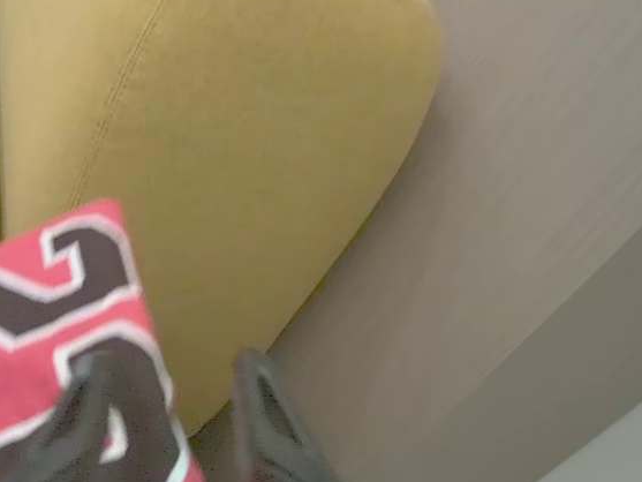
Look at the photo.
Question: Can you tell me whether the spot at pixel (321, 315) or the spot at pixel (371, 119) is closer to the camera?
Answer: the spot at pixel (371, 119)

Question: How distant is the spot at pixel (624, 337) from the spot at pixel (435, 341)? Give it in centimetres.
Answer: 13.3 cm

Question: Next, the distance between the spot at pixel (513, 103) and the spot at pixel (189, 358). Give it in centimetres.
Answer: 35.9 cm

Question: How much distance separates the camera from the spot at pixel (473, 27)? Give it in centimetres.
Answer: 56.5 cm

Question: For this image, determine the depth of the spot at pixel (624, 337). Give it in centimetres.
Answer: 49.5 cm

